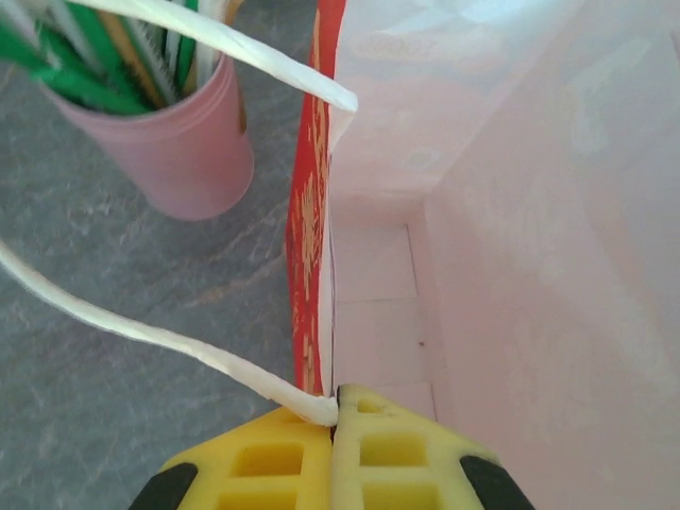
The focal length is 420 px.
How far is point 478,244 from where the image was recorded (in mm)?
264

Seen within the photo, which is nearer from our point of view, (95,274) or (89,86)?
(89,86)

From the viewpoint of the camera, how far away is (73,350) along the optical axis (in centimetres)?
33.7

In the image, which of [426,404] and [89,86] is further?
[426,404]

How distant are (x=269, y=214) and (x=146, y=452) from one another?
0.217 m

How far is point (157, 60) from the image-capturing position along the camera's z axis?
0.240 m

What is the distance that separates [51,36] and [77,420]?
275mm

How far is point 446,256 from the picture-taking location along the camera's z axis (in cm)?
30.3

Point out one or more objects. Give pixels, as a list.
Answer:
- white cord handle [159,334]

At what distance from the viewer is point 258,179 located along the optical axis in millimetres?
384

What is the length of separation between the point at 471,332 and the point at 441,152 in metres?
0.120

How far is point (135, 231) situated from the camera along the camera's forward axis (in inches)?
14.33

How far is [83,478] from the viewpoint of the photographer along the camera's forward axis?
316 mm

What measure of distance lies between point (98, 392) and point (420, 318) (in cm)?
26.6

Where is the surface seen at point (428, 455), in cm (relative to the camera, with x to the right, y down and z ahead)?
(1.5, 3.2, 6.7)

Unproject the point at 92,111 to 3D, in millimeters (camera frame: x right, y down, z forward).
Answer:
(-132, -79, 226)

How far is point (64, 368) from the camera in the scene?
0.333m

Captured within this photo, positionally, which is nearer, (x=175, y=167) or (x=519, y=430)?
(x=519, y=430)
